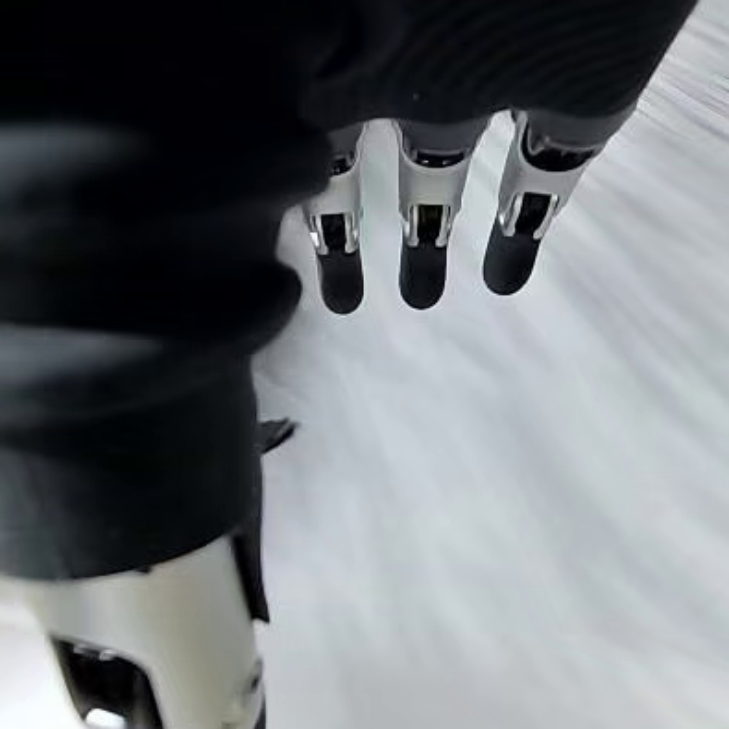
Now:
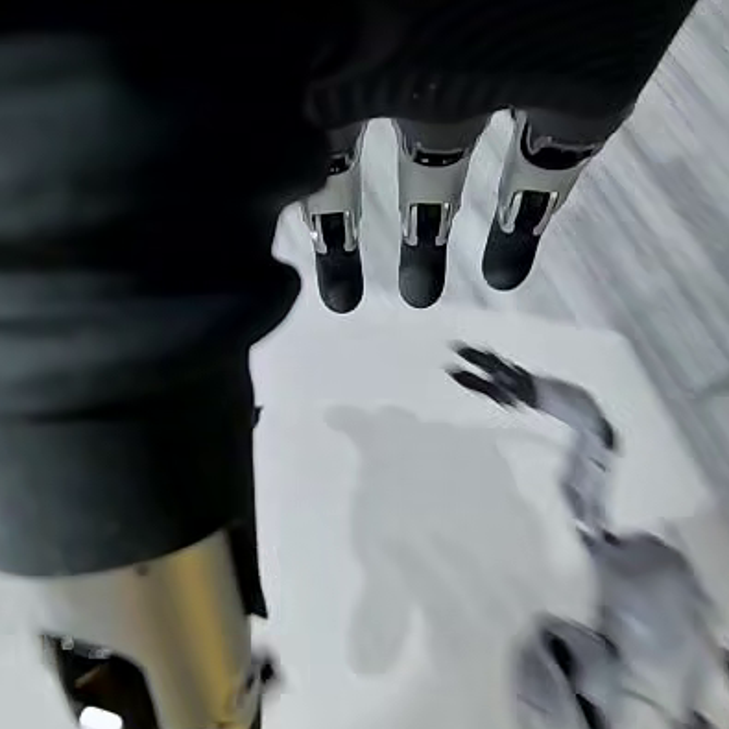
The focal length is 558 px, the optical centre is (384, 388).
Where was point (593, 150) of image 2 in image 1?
on the gripper
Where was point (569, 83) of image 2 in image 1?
on the gripper
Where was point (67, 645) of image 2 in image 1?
on the gripper
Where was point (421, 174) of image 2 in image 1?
on the gripper
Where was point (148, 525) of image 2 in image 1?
on the gripper
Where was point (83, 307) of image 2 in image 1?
on the gripper
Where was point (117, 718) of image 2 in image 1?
on the gripper
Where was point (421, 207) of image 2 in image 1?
on the gripper
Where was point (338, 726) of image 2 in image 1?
out of view
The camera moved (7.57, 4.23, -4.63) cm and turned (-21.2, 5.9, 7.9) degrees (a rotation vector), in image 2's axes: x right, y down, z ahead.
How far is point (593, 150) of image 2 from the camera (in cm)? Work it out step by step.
Match in image 1: it moves with the camera, so can't triangulate
Estimated depth ~ 10.9 cm
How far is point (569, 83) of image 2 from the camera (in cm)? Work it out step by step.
Match in image 1: it moves with the camera, so can't triangulate
Estimated depth ~ 7.1 cm
